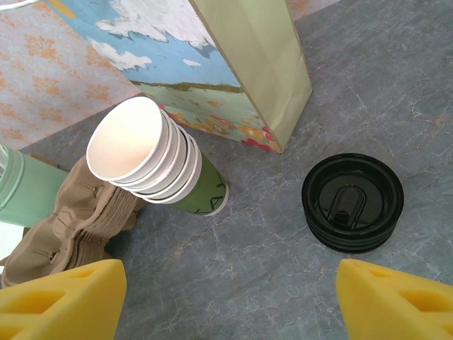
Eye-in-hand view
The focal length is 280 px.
Q: Which vertical direction, in this photo, should the gripper move to close the distance between itself and the gift bag located at <222, 63>?
A: Up.
Q: Pick the gift bag located at <222, 63> as your reference: is the black lid located at <352, 196> to the left or to the right in the frame?
A: Right.
Q: To place the gift bag located at <222, 63> at the black lid located at <352, 196>, would a person move it down or up in the picture?
A: Down.
Q: Does pushing the gripper 0.4 m ahead make its fingertips undershoot the gift bag located at <222, 63>?
A: Nope.
